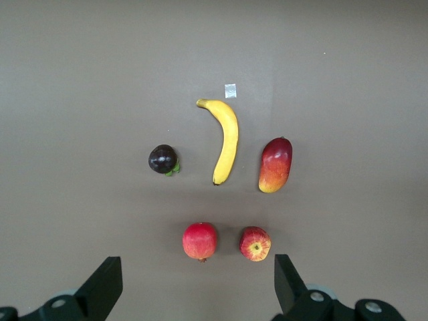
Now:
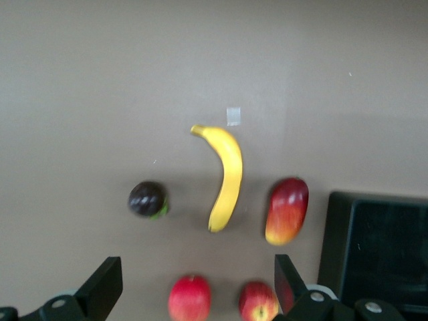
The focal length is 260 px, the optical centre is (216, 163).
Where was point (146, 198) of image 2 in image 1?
[162, 157]
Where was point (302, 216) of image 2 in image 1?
[287, 169]
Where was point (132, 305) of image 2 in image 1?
[153, 248]
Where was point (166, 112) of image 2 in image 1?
[176, 89]
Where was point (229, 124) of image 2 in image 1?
[227, 97]
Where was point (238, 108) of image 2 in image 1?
[234, 84]
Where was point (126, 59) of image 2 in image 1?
[143, 48]
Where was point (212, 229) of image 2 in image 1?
[216, 182]
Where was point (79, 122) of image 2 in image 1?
[108, 100]
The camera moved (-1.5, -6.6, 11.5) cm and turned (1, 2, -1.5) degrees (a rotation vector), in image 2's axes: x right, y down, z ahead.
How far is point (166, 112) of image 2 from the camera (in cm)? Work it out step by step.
Same point in image 1: (176, 89)
Lens distortion: small
Without the rotation = (176, 89) rotated by (-1, -2, 1.5) degrees = (169, 92)
Shift in y = 92 - 112 = -20 px
Pixels from centre = 92 - 163 = -71 px
Depth = (focal length * move down - pixels from centre * move ahead) / shift = (260 * (-6.6) - (-71) * 11.5) / (-20) = (-1716 - (-816.5)) / (-20) = -899.5 / (-20) = 45.0 cm
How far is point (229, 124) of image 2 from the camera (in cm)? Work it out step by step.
Same point in image 1: (227, 97)
Lens distortion: small
Without the rotation = (227, 97) rotated by (-1, -2, 1.5) degrees = (220, 102)
Shift in y = 102 - 124 = -22 px
Pixels from centre = 102 - 163 = -61 px
Depth = (focal length * move down - pixels from centre * move ahead) / shift = (260 * (-6.6) - (-61) * 11.5) / (-22) = (-1716 - (-701.5)) / (-22) = -1014.5 / (-22) = 46.1 cm
